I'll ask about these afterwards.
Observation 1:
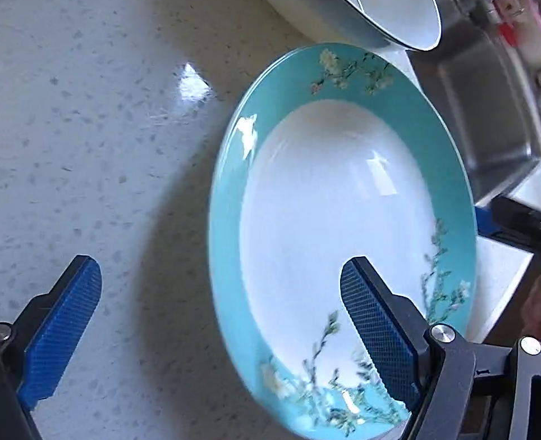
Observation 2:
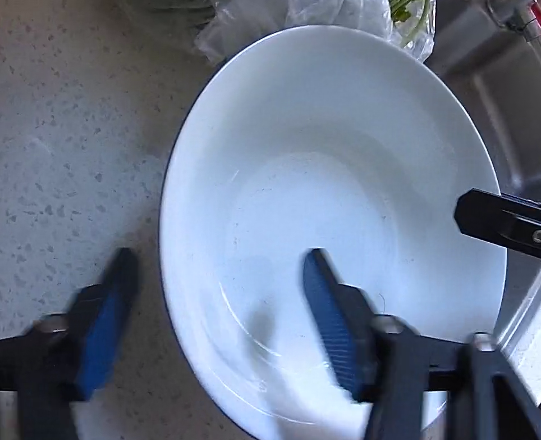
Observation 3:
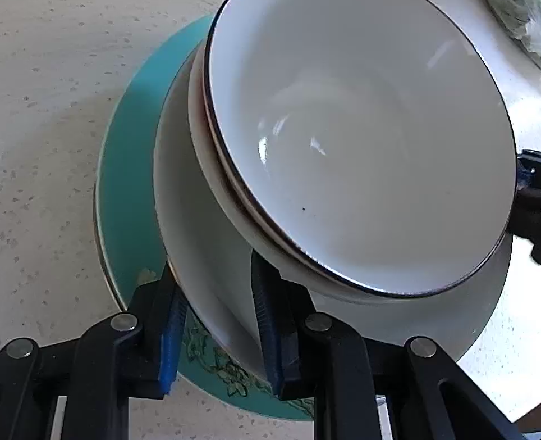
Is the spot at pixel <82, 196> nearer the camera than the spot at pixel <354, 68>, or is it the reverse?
the spot at pixel <354, 68>
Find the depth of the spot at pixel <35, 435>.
~5.1 centimeters
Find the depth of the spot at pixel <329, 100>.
~14.4 centimeters
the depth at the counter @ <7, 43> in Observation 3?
~17.7 centimeters
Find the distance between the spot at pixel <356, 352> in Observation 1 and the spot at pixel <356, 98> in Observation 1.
~14.7 centimeters
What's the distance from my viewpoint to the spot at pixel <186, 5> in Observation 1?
~15.5 centimeters
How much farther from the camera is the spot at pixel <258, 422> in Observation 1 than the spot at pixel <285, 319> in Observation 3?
6.4 centimeters
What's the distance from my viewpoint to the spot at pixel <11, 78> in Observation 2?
~13.7 centimeters
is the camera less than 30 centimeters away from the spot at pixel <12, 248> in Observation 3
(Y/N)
Y
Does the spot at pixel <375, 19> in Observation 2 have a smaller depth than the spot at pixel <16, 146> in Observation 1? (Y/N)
N
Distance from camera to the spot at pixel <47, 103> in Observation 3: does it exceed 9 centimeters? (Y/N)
Y
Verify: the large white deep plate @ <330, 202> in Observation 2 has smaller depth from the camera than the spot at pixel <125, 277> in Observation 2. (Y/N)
N
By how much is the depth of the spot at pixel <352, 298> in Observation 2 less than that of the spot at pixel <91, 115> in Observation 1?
2.7 centimeters
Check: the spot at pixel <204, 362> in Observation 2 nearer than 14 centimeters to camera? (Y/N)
Y
